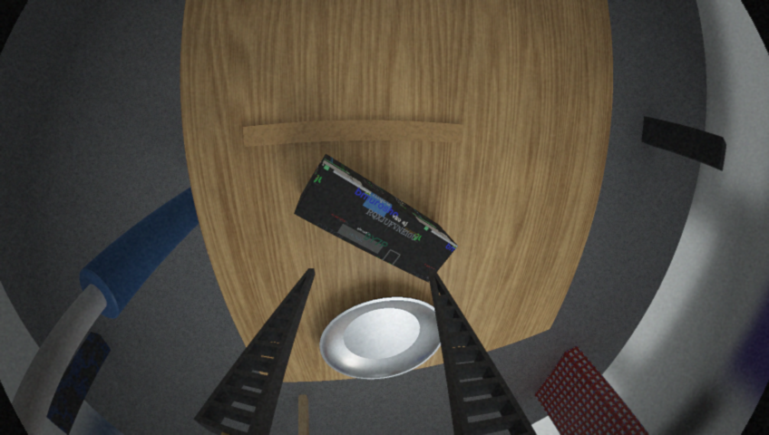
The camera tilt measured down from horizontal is 65 degrees.
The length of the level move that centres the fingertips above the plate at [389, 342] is 177 mm.
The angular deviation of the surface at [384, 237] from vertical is 90 degrees.
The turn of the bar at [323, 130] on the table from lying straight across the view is 1 degree.
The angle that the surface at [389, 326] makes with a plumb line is 90 degrees.
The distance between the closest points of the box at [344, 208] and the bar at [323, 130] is 11 mm.
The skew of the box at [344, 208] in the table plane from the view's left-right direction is 35 degrees.
